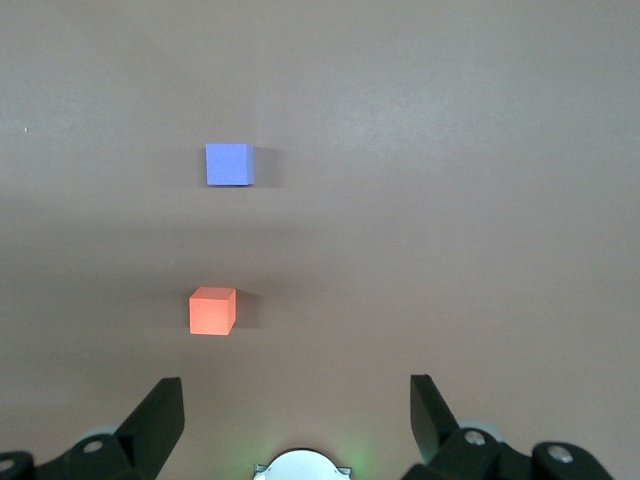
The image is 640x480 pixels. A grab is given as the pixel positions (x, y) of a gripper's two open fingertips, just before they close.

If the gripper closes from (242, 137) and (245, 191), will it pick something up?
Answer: Yes

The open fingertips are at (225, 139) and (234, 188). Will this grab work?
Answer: Yes

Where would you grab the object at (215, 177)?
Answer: [[217, 138], [247, 190]]

